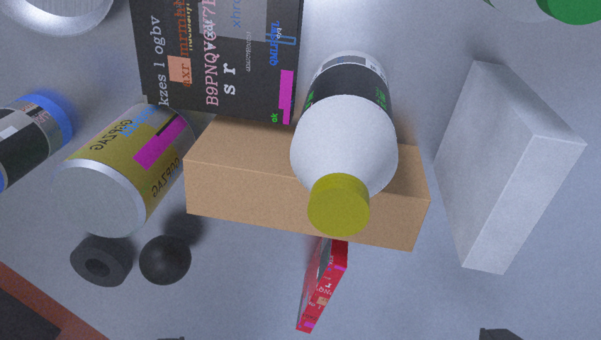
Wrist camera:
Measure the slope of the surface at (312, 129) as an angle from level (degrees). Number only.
60
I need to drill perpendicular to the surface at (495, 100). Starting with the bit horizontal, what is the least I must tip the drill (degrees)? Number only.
0
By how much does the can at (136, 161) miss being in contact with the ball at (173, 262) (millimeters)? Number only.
79
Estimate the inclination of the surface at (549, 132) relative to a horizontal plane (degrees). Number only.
90
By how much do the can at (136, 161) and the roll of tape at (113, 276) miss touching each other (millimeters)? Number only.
141
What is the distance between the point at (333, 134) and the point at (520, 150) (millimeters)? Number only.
99
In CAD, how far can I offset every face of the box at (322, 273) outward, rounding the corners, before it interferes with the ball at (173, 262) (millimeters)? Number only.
130
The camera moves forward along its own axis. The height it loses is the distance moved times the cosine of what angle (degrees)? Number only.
34
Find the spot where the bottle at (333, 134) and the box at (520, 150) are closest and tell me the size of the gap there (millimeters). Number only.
57
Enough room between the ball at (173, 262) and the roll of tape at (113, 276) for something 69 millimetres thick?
No.
